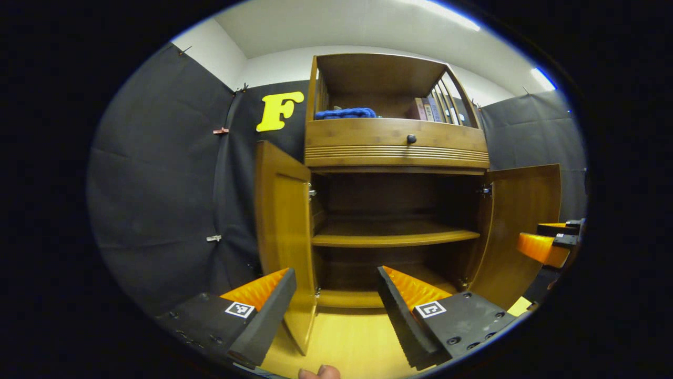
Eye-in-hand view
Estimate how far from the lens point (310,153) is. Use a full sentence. The distance between the camera and point (310,153) comes out to 43.8cm.
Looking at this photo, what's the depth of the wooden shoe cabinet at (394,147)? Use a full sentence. The depth of the wooden shoe cabinet at (394,147) is 40.6cm.
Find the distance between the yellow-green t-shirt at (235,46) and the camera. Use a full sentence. I can't see the yellow-green t-shirt here.
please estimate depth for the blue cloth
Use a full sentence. The distance between the camera and the blue cloth comes out to 47.2cm.
